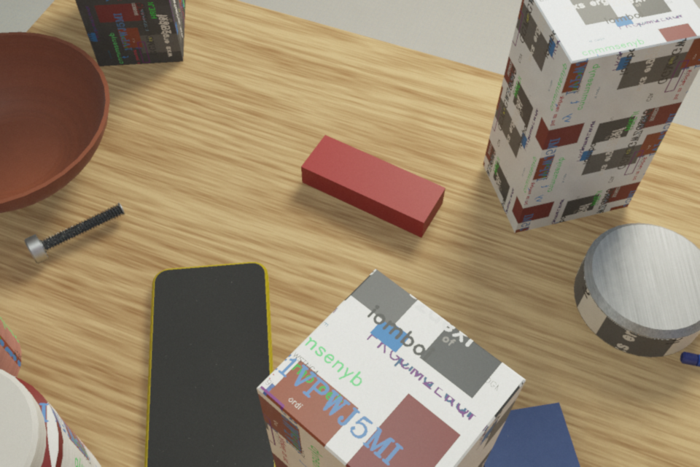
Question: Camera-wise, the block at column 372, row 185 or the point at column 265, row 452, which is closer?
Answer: point at column 265, row 452

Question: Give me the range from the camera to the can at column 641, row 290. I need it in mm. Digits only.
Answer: 492

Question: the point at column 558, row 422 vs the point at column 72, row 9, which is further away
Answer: point at column 72, row 9

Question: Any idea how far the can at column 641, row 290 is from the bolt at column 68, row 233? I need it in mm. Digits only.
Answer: 379

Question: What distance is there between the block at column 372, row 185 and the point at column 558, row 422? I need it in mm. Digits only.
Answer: 200

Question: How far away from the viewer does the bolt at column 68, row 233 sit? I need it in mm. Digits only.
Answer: 538

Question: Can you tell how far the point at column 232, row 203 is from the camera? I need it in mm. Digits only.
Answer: 569

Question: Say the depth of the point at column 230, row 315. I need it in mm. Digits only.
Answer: 510

